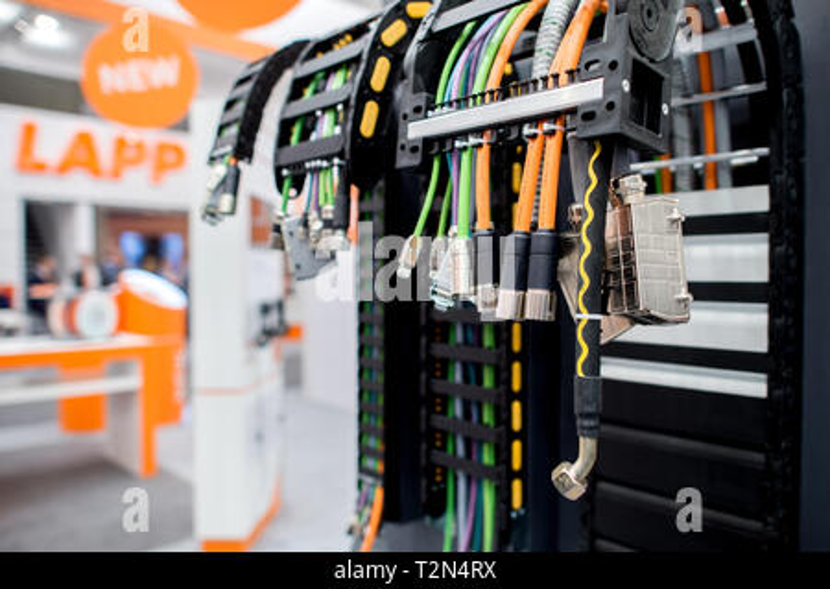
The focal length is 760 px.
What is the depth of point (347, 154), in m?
0.991
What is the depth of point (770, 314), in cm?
104.4
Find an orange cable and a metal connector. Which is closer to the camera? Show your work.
Orange cable: at (707, 111), depth: about 111.4 cm
Metal connector: at (443, 285), depth: about 86.2 cm
Depths: 86.2 < 111.4
Closer to the camera: metal connector
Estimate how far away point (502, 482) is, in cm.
110.1
